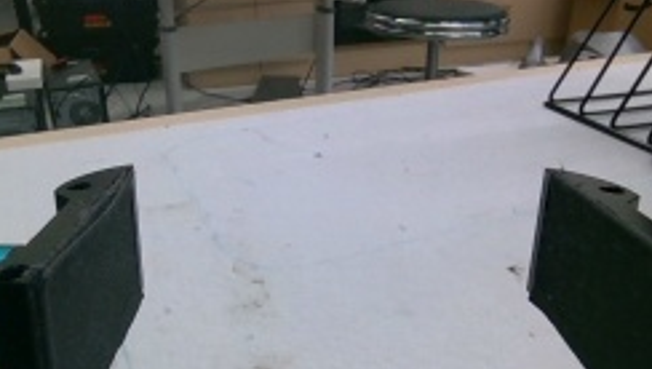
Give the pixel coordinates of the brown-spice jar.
brown-spice jar not visible

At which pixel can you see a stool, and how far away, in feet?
(436, 17), 4.1 feet

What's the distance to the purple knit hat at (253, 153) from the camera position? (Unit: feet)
not in view

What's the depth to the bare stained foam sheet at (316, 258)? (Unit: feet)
0.9 feet

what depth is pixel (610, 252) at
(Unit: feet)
0.3 feet

